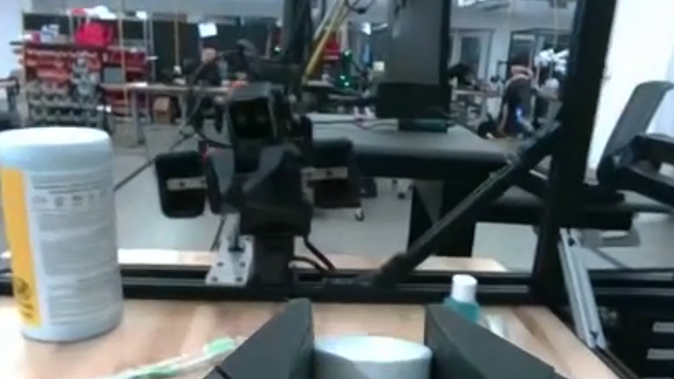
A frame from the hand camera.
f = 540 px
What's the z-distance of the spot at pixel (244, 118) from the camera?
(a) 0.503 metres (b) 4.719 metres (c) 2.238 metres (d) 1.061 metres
(a)

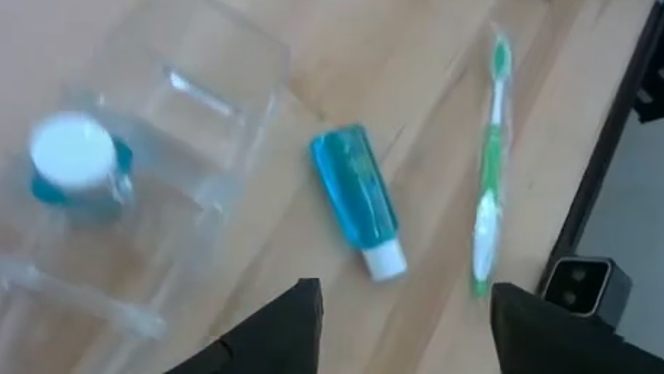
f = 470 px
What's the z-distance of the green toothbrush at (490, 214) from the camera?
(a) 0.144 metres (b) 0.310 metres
(b)

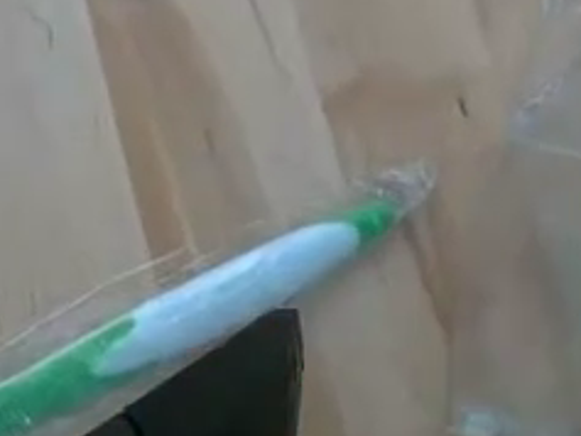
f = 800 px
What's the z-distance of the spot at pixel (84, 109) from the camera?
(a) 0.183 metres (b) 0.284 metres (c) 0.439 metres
(a)

